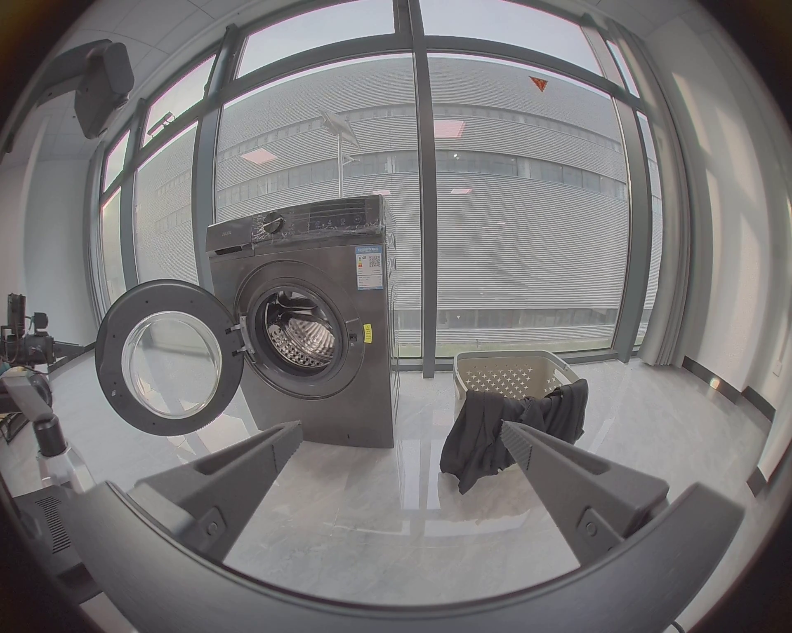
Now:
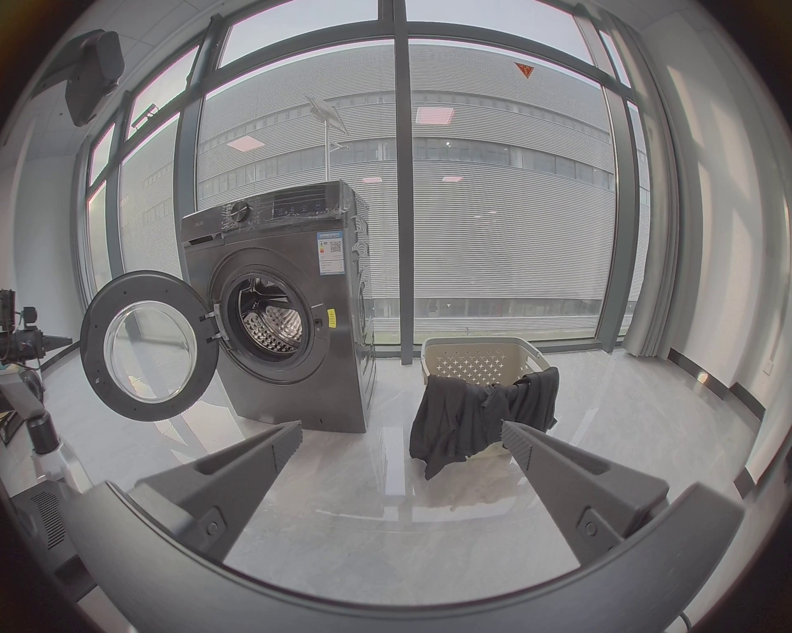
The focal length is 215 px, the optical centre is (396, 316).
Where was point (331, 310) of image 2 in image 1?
[367, 325]
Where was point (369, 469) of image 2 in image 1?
[399, 485]
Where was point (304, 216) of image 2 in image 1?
[342, 230]
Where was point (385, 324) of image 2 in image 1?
[401, 336]
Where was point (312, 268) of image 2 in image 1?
[349, 283]
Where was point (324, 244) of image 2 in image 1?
[363, 259]
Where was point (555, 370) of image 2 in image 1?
[584, 382]
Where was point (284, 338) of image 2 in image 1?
[307, 351]
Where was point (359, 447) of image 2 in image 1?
[388, 462]
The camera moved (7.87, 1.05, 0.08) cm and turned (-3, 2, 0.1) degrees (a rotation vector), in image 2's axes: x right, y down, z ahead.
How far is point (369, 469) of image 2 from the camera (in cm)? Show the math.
In image 1: (399, 485)
Lens distortion: too large to triangulate
Depth by eye ≈ 60.8 cm
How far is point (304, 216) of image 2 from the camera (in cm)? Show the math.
In image 1: (342, 230)
Lens distortion: too large to triangulate
Depth by eye ≈ 47.4 cm
